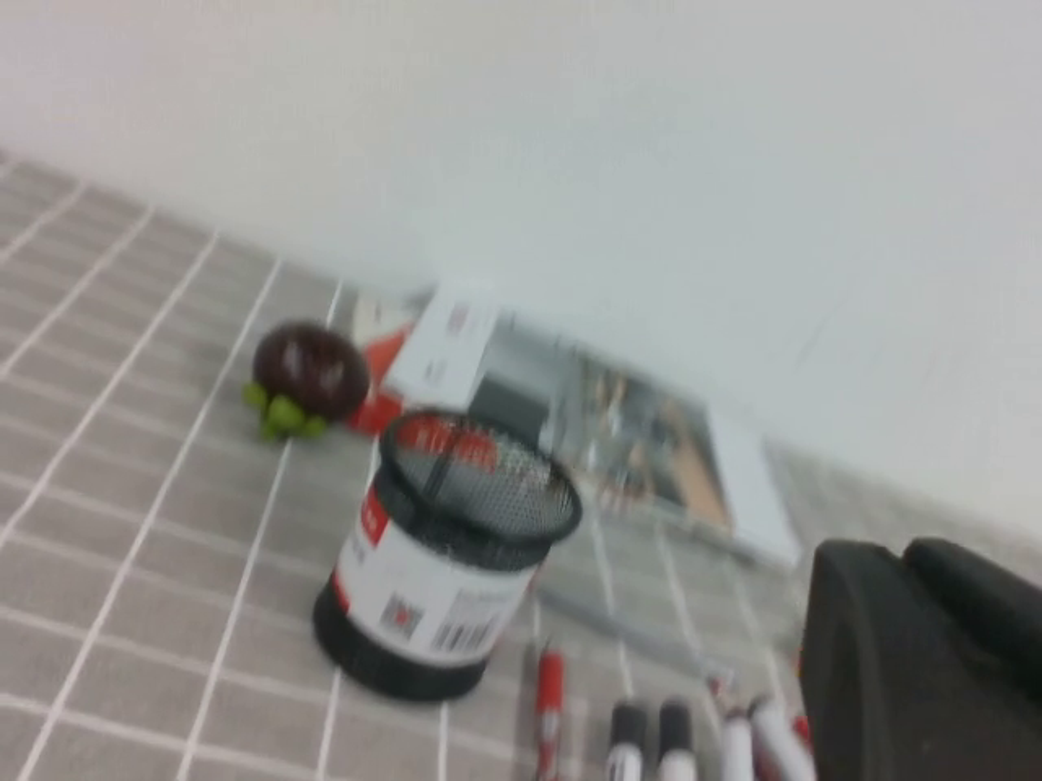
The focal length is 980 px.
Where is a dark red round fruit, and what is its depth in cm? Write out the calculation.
Position in the image: (305, 365)
Endpoints: (260, 345), (367, 393)
Size in the image = √((367 - 260)² + (393 - 345)²) = 117 px
Real size ≈ 6.3 cm
Distance from the camera = focal length × real size / size in the image = 980 × 6.3 / 117 = 52.8 cm
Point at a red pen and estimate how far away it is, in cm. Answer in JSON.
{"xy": [551, 663], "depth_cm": 45.9}
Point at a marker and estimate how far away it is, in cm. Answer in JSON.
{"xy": [678, 728], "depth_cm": 45.1}
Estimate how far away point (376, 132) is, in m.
0.71
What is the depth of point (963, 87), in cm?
68.3
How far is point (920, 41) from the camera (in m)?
0.67
